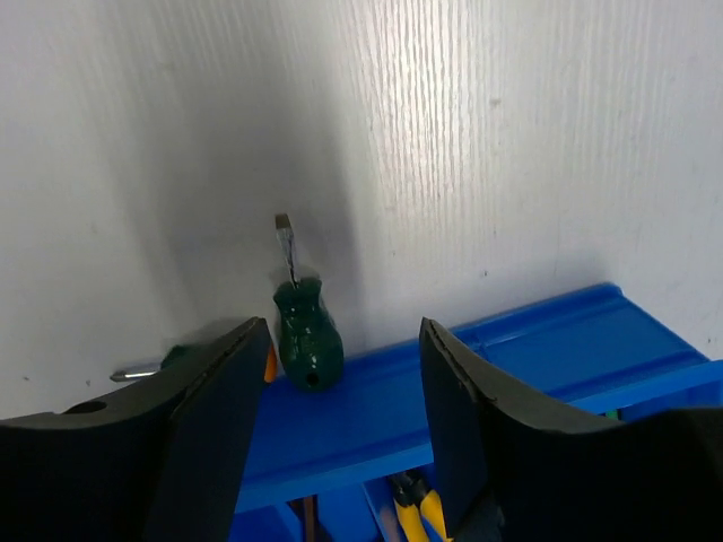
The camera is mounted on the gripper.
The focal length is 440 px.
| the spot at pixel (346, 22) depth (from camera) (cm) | 19.1 |
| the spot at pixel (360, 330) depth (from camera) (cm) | 25.6 |
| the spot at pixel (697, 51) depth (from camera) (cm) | 20.4 |
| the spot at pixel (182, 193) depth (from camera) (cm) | 21.8 |
